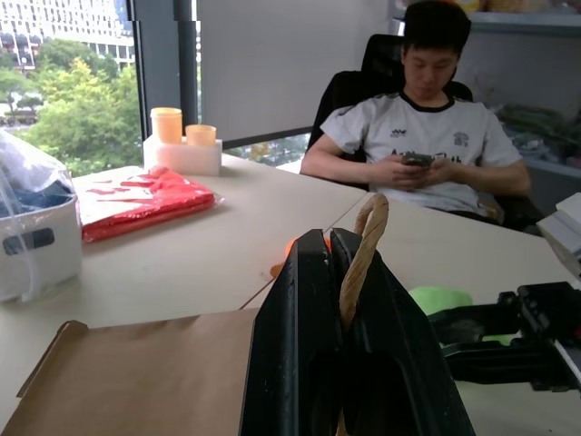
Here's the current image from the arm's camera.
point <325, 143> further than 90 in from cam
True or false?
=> False.
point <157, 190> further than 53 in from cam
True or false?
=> False.
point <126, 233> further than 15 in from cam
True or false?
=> True.
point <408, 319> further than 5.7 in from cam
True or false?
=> False.
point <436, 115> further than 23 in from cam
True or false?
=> True.
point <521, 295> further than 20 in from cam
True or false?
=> False.
